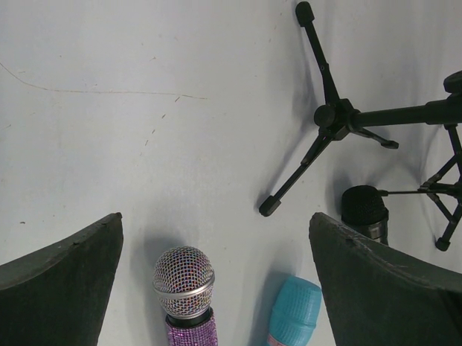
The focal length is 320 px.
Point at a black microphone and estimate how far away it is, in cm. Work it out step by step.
Position in the image: (364, 211)
Endpoints: (341, 215), (387, 215)
Apparent size = 387 - 341 = 46 px
Physical size ≈ 4.8 cm
Depth = focal length * physical size / apparent size = 320 * 4.8 / 46 = 33.4 cm
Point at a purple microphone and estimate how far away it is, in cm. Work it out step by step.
Position in the image: (184, 273)
Endpoints: (161, 303), (210, 301)
Apparent size = sqrt((210 - 161)^2 + (303 - 301)^2) = 49 px
Physical size ≈ 3.8 cm
Depth = focal length * physical size / apparent size = 320 * 3.8 / 49 = 24.8 cm
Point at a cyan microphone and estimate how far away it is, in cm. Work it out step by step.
Position in the image: (298, 301)
Endpoints: (271, 315), (315, 326)
Apparent size = sqrt((315 - 271)^2 + (326 - 315)^2) = 45 px
Physical size ≈ 4.3 cm
Depth = focal length * physical size / apparent size = 320 * 4.3 / 45 = 30.6 cm
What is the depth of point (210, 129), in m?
0.291
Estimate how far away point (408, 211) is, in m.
0.442
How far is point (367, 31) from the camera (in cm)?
37.5
